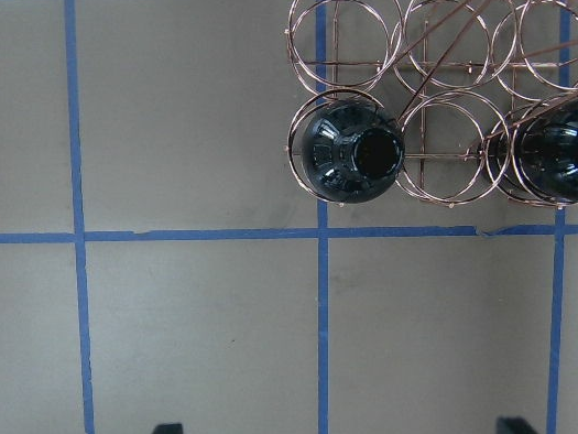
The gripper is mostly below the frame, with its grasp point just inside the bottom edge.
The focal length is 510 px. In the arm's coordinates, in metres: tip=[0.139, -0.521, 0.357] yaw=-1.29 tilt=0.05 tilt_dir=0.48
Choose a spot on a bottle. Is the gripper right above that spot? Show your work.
Bottle: at (351, 141)
Going straight down, the gripper lands at: (315, 286)
Offset right in the image ~ 0.016 m
Offset up in the image ~ 0.105 m
Image right, in the arm's axes = (cos(yaw), sin(yaw)) = (cos(-1.29), sin(-1.29)) = (0.277, -0.961)
Image up, in the arm's axes = (-sin(yaw), cos(yaw)) = (0.961, 0.277)
Move = offset right * image right + offset up * image up = 0.016 * (0.277, -0.961) + 0.105 * (0.961, 0.277) = (0.105, 0.014) m
Goal = tip + move = (0.139, -0.521) + (0.105, 0.014) = (0.244, -0.507) m
Distance to move = sqrt(0.105**2 + 0.014**2) = 0.106 m
Lined up (within 0.02 m)? 0.106 >= 0.02, so no
